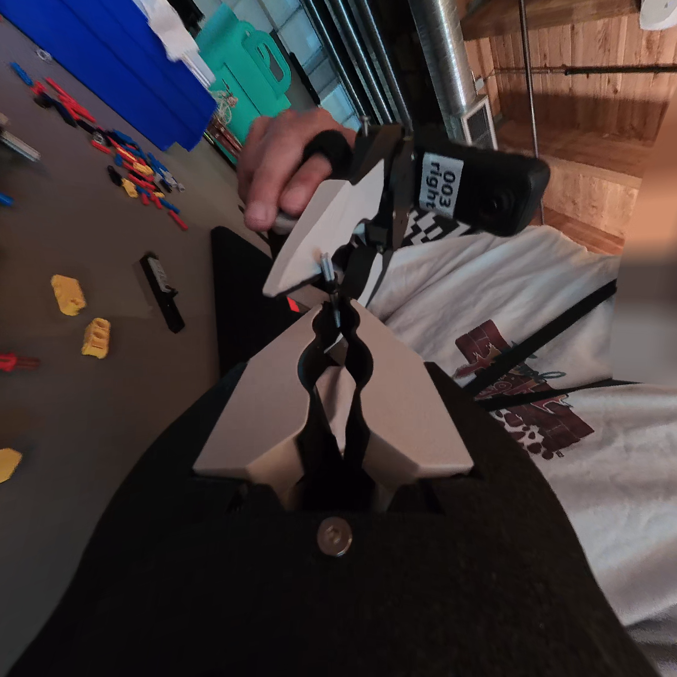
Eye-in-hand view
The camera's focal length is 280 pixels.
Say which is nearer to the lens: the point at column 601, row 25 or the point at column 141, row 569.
point at column 141, row 569
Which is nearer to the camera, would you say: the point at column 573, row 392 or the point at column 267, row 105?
point at column 573, row 392
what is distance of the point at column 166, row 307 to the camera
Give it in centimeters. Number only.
20.7
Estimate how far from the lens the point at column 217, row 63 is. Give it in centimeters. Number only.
98.1
